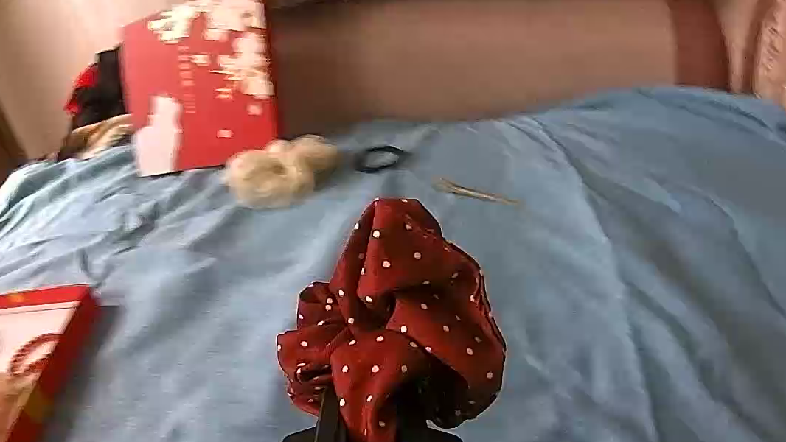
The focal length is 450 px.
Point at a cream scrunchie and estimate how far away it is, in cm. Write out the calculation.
Location: (280, 175)
Opposite edges: (232, 189), (338, 154)
Size in the image = sqrt((338 - 232)^2 + (189 - 154)^2) = 112 px
Real size: about 12.0 cm
Distance from the camera = focal length * real size / size in the image = 450 * 12.0 / 112 = 48.2 cm
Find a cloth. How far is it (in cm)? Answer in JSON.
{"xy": [402, 312], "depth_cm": 10.7}
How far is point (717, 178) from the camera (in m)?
0.34
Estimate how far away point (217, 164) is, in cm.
56.8
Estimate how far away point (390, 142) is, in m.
0.52
